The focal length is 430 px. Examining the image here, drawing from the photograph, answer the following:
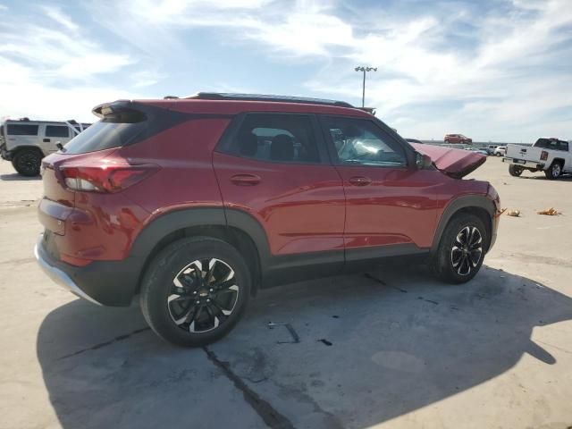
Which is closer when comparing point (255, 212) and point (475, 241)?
point (255, 212)

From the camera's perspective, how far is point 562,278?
4.79 m

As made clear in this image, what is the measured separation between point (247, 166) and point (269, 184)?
0.69 ft

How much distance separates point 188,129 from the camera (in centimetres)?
297

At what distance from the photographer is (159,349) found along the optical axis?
3037mm

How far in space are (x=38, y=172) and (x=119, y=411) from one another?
1550 cm

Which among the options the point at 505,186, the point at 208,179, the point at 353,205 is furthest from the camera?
the point at 505,186

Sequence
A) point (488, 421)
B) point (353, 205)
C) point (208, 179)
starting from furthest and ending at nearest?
point (353, 205), point (208, 179), point (488, 421)

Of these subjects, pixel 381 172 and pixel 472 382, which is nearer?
pixel 472 382

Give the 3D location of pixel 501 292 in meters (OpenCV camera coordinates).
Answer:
(2.14, 0.78, 4.27)

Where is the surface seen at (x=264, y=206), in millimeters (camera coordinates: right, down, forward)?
(-152, -61, 3117)

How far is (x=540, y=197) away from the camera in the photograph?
12023 millimetres

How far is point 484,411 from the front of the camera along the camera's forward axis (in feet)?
7.88

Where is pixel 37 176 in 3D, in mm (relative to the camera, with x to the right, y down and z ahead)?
(-8764, -1342, 15227)

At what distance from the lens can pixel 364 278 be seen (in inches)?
183

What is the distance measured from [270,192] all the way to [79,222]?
1.28 meters

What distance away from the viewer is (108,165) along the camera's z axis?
8.67 ft

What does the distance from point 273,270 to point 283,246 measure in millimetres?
201

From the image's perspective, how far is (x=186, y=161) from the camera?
288 cm

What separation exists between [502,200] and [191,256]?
10428 millimetres

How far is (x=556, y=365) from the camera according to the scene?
9.56 feet

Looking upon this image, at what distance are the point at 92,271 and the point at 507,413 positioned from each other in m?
2.56
